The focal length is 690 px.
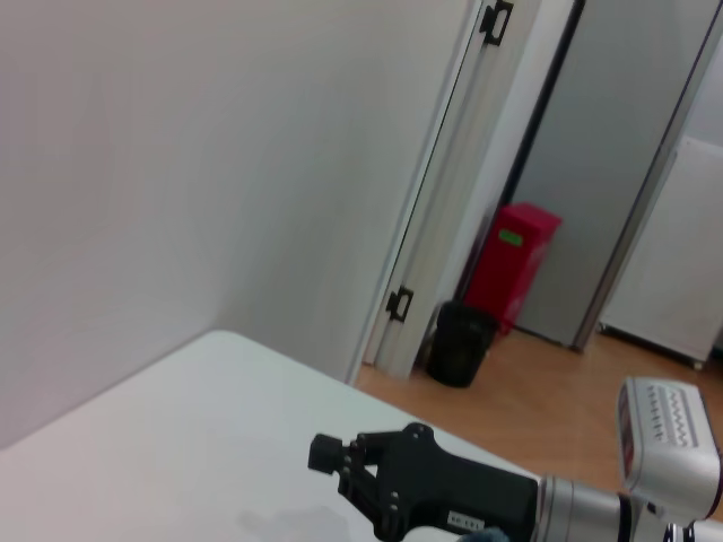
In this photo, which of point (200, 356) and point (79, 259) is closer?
point (79, 259)

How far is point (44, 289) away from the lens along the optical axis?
479 millimetres

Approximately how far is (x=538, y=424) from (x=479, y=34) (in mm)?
1285

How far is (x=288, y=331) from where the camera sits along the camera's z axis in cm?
100.8

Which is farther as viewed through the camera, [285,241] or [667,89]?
[667,89]

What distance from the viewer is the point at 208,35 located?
539 mm

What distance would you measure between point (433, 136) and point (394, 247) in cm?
23.8

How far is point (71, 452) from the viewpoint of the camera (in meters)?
0.523

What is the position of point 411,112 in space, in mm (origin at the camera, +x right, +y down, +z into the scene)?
(98, -271, 1159)

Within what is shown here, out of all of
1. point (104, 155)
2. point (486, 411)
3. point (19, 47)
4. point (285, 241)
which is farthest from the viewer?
point (486, 411)

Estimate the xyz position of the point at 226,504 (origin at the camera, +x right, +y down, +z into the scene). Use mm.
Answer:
(-95, 173, 518)

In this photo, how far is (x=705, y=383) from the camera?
3.093 m

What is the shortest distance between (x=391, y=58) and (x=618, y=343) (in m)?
2.703

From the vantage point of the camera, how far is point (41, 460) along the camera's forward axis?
1.661 feet

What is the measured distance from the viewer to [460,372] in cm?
239.7

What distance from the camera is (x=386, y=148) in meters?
1.106

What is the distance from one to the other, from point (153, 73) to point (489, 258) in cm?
233.2

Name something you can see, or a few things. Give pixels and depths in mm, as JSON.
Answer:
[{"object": "red bin", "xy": [513, 264], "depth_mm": 2693}, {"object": "black bin", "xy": [460, 342], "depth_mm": 2359}]
